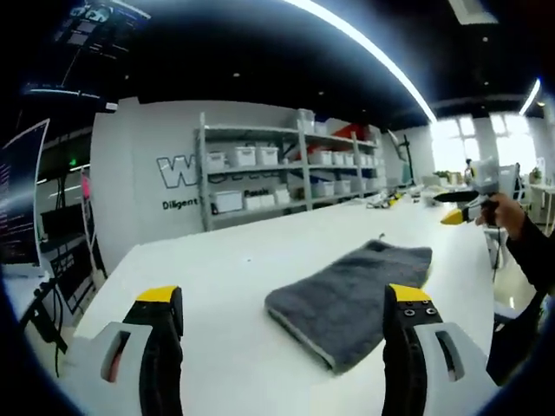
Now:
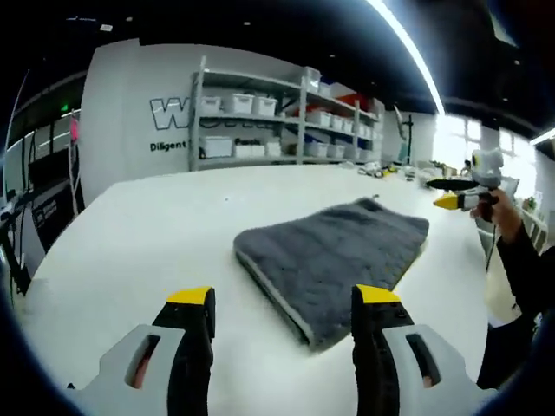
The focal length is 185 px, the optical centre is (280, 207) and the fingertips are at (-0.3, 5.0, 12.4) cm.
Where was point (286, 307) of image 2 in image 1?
[313, 346]
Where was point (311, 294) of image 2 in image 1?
[330, 334]
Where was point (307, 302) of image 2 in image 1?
[328, 340]
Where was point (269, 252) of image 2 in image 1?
[296, 307]
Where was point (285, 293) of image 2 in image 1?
[311, 336]
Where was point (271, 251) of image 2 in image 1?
[298, 306]
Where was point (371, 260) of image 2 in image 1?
[379, 299]
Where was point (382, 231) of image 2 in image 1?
[389, 271]
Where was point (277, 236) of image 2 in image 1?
[299, 292]
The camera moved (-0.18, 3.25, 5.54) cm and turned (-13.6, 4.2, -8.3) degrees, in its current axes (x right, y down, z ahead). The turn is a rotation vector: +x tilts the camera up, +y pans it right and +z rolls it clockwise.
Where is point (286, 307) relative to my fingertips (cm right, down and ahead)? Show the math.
Same point in image 1: (313, 346)
Lens distortion: too large to triangulate
Depth by eye ~ 14.5 cm
Right of the camera ~ 0.5 cm
Down from the camera ~ 8.8 cm
From the fingertips = (right, down, depth) - fingertips = (0.5, 8.8, 14.5) - (-0.3, 5.0, 12.4) = (0.8, 3.8, 2.1) cm
Between the fingers? no
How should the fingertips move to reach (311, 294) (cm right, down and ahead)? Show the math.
Same point in image 1: (330, 334)
Lens distortion: too large to triangulate
Depth by eye ~ 15.7 cm
Right of the camera ~ 2.9 cm
Down from the camera ~ 8.1 cm
From the fingertips = (right, down, depth) - fingertips = (2.9, 8.1, 15.7) - (-0.3, 5.0, 12.4) = (3.2, 3.1, 3.3) cm
Between the fingers? no
